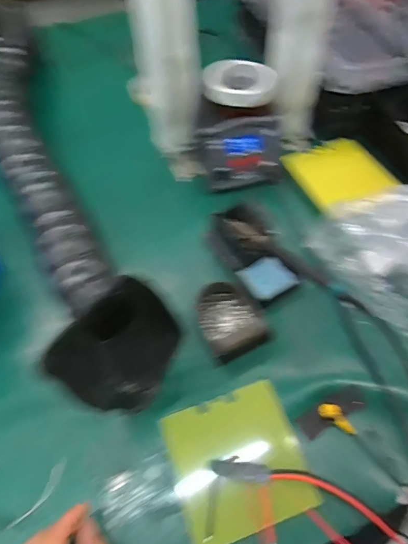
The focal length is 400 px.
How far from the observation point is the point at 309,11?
0.59 meters

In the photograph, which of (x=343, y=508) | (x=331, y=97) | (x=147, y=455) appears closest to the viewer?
(x=343, y=508)

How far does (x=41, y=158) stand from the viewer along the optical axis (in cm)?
59.5

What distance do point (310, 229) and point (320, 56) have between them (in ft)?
1.01

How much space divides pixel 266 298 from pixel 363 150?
35.0 cm

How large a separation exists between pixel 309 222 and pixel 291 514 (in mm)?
381

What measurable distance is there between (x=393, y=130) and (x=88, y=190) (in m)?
0.68

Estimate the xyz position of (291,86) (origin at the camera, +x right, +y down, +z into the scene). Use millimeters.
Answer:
(152, -321, 689)

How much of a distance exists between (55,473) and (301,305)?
368 mm

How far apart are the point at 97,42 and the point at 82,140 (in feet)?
0.94

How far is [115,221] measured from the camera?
1.01 m

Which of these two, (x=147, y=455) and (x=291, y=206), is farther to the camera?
(x=291, y=206)

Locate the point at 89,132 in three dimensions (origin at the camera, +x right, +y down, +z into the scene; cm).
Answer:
(-25.9, -31.6, 92.4)

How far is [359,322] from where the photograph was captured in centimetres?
52.1

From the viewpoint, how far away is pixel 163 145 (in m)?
0.70

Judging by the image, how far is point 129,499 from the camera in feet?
1.40

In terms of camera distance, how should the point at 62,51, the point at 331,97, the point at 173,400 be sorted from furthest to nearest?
the point at 62,51, the point at 331,97, the point at 173,400

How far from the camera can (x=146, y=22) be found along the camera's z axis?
542mm

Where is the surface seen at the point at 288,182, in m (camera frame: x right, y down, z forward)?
(0.141, -0.149, 0.660)

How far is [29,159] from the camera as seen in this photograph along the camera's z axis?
1.910 feet

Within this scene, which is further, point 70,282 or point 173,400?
point 173,400

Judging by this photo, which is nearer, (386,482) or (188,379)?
(386,482)

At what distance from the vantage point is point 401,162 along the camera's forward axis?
70.2 cm
